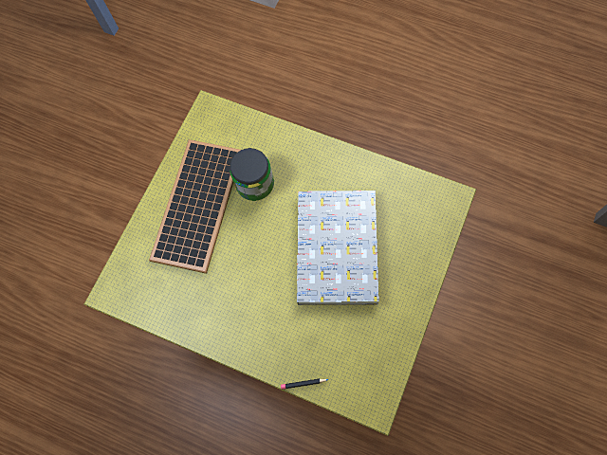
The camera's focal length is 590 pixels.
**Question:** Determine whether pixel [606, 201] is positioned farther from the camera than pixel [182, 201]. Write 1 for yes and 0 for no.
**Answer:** 1

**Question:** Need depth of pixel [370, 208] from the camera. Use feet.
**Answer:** About 4.3 feet.

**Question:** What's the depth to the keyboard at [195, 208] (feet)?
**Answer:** Roughly 4.4 feet.

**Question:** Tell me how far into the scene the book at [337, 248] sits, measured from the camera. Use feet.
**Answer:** It's roughly 4.2 feet from the lens.

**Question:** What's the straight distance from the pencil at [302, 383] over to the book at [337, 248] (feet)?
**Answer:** They're about 0.9 feet apart.

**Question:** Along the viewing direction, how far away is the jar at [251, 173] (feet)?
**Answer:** Somewhere near 4.1 feet.

